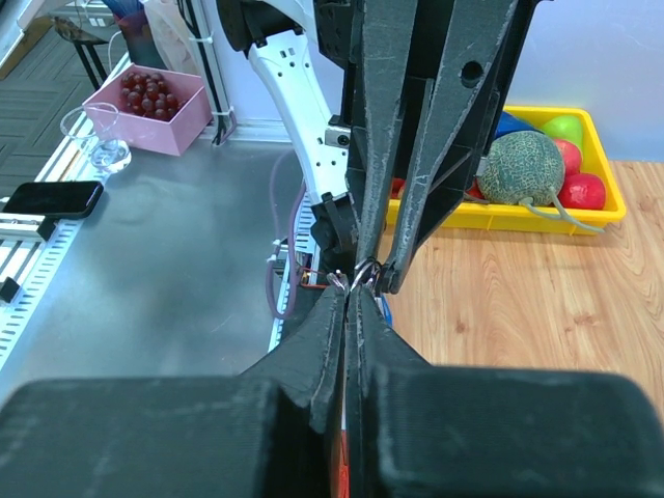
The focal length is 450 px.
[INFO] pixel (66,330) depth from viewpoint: 607 millimetres
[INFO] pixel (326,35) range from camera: 314 millimetres
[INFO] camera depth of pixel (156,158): 804 millimetres
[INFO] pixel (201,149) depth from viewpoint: 813 millimetres
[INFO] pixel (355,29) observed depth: 178 millimetres
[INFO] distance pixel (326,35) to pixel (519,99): 558 millimetres
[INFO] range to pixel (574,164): 665 millimetres
